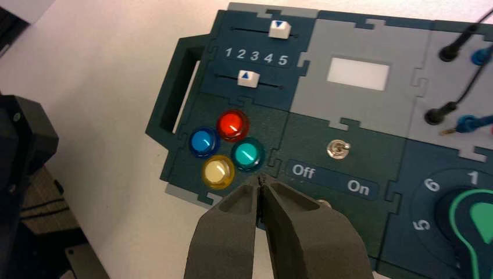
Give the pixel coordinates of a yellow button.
218,172
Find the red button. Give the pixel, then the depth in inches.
232,124, 9.3 in
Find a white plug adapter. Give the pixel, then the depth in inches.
no white plug adapter in view
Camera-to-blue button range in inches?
9.5
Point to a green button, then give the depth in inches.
247,153, 8.9 in
